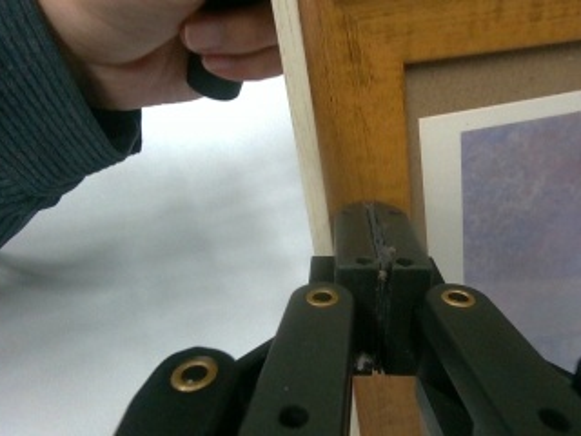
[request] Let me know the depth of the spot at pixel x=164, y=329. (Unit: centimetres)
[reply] Roughly 25.6 cm
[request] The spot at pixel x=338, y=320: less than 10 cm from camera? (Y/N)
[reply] Y
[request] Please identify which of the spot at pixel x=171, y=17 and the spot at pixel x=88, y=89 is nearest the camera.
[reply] The spot at pixel x=171, y=17
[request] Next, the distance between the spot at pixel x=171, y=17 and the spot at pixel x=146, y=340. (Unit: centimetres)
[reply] Roughly 19.4 cm
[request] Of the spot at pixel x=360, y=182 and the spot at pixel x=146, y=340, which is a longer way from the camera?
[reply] The spot at pixel x=146, y=340
